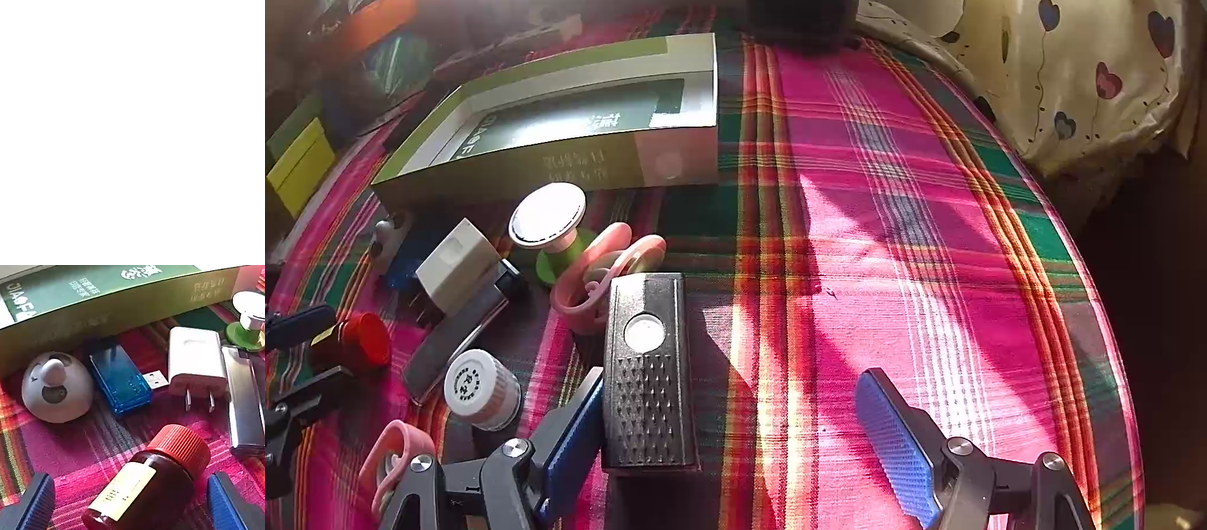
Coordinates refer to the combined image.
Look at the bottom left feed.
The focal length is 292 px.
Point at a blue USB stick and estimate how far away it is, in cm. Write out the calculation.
Pixel: (121, 378)
Endpoints: (97, 386), (135, 365)
Span in the image = √((135 − 97)² + (386 − 365)²) = 43 px
Physical span ≈ 2.4 cm
Depth = focal length × physical span / span in the image = 292 × 2.4 / 43 = 16.3 cm
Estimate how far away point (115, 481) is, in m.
0.11
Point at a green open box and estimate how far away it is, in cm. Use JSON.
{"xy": [102, 284], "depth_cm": 23.8}
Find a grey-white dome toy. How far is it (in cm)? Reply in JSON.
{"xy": [57, 388], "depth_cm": 14.6}
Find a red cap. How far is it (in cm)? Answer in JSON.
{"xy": [180, 448], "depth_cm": 11.8}
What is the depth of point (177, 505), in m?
0.11
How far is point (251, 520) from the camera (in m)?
0.08
